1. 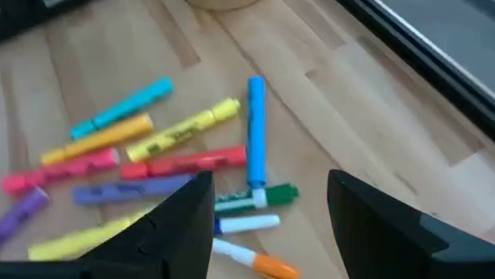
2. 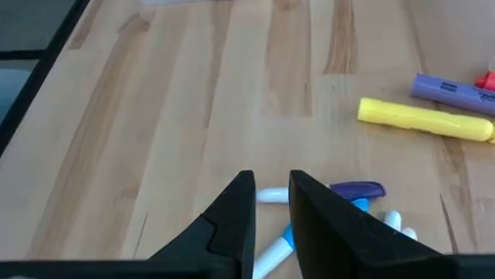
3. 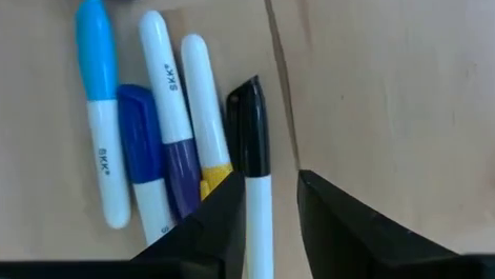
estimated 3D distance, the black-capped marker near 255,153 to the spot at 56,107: 3 inches
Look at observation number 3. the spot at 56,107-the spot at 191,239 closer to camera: The spot at 191,239
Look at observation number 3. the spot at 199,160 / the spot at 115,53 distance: 2 inches
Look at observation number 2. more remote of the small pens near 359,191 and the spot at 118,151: The spot at 118,151
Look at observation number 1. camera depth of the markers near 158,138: 13 inches
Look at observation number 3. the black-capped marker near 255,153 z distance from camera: 5 inches
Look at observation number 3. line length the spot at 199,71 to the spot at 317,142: 2 inches
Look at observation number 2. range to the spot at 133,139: 12 inches
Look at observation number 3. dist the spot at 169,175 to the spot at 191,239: 3 inches
